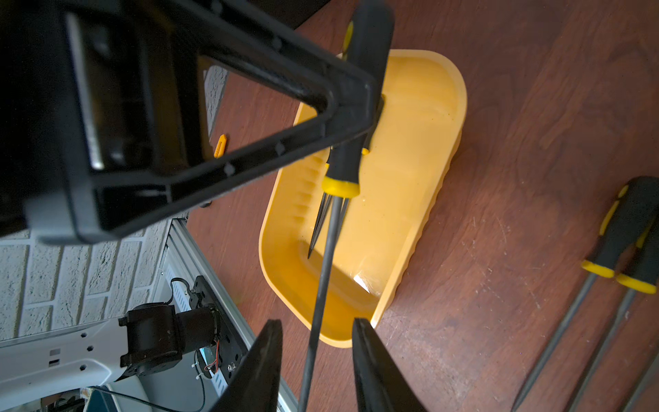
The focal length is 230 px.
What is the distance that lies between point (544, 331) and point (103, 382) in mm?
482

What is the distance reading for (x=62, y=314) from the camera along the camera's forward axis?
1.747 ft

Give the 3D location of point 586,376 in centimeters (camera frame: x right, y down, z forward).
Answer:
(17.7, 10.7, 15.3)

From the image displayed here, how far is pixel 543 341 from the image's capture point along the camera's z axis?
0.168 m

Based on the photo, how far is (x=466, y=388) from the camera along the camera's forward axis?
19.3 cm

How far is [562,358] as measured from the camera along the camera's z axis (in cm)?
16.1

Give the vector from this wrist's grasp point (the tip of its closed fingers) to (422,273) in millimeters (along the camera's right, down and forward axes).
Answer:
(99, 12, 126)

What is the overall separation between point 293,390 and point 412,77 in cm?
37.4

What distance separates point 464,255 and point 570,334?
0.248ft

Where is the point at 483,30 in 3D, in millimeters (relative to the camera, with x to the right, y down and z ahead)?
(148, -144, 207)

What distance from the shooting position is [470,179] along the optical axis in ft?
0.667

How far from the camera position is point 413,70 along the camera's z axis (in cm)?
20.0

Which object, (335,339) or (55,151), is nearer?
(55,151)

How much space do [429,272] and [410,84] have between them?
0.552ft

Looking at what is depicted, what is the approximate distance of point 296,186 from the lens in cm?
29.4

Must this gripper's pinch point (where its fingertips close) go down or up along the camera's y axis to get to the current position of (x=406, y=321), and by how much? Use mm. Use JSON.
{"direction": "down", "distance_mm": 58}

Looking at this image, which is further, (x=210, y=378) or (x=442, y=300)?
(x=210, y=378)

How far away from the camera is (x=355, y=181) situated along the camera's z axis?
9.0cm

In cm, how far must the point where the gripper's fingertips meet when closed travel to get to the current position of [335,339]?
12.5

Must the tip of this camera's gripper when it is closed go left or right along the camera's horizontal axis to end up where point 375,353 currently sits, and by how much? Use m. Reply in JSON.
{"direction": "right", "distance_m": 0.018}

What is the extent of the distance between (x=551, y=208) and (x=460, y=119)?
94 millimetres

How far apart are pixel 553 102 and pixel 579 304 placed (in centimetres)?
13.6

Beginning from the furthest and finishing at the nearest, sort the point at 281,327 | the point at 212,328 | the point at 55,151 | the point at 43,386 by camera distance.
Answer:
the point at 212,328
the point at 43,386
the point at 281,327
the point at 55,151

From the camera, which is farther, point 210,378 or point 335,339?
point 210,378

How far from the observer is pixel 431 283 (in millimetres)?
216

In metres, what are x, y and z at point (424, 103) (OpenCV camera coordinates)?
(0.105, -0.093, 0.230)

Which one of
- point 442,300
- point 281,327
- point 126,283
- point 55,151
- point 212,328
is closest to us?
point 55,151
